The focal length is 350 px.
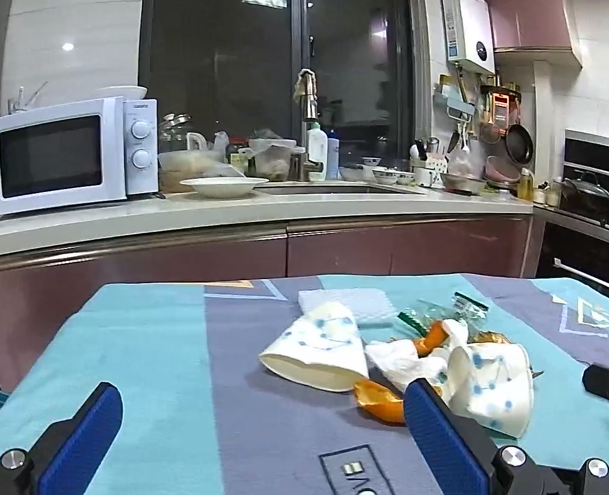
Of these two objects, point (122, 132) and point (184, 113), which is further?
point (184, 113)

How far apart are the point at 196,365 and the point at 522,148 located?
93.31 inches

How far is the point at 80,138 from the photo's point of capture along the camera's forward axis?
67.7 centimetres

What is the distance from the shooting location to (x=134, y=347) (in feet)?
1.074

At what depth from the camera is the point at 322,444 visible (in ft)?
0.742

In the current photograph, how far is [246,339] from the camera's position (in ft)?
1.194

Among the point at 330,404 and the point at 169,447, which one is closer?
the point at 169,447

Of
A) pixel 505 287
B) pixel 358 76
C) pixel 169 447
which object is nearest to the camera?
pixel 169 447

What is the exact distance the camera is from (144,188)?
2.709 ft

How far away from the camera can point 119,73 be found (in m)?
1.009

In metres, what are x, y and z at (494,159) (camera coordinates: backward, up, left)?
(-2.044, 0.603, -1.268)

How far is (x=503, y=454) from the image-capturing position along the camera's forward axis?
6.7 centimetres

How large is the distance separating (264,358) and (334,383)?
0.068 m

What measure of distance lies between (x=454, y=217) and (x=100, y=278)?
109.6cm

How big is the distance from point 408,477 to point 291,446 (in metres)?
0.087

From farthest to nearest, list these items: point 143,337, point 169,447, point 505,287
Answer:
1. point 505,287
2. point 143,337
3. point 169,447

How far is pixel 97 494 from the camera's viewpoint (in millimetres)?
151

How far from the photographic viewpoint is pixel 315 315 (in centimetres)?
33.6

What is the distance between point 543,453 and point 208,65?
4.960 feet

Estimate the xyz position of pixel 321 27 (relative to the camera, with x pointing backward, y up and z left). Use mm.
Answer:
(-1500, 1091, -113)

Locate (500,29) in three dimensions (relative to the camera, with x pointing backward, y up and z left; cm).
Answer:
(-169.9, 144.4, -131.4)

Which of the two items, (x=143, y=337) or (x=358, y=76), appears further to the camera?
(x=358, y=76)

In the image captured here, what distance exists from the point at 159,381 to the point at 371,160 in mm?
1511
